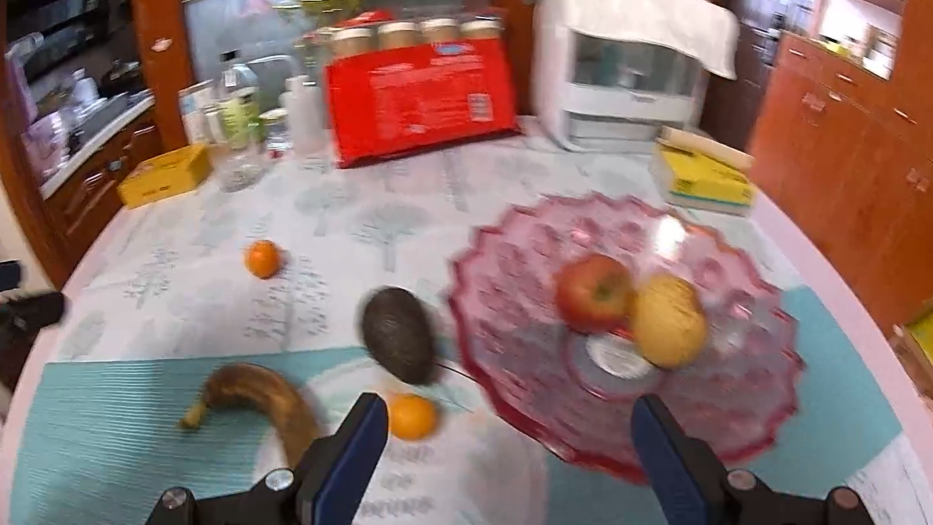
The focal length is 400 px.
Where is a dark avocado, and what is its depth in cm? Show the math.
Location: (396, 334)
Opposite edges: (367, 351), (433, 324)
Size in the image = sqrt((433 - 367)**2 + (351 - 324)**2) = 71 px
Real size ~ 5.3 cm
Distance from the camera = focal length * real size / size in the image = 400 * 5.3 / 71 = 29.9 cm
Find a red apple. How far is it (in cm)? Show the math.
Location: (596, 292)
Opposite edges: (554, 292), (633, 292)
Size in the image = 633 - 554 = 79 px
Real size ~ 6.4 cm
Distance from the camera = focal length * real size / size in the image = 400 * 6.4 / 79 = 32.4 cm
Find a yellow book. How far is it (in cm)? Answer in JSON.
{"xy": [703, 175], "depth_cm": 47.6}
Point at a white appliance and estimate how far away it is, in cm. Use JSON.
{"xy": [629, 58], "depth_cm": 49.8}
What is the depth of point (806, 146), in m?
1.51
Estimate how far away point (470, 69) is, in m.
0.53
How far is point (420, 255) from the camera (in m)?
0.40
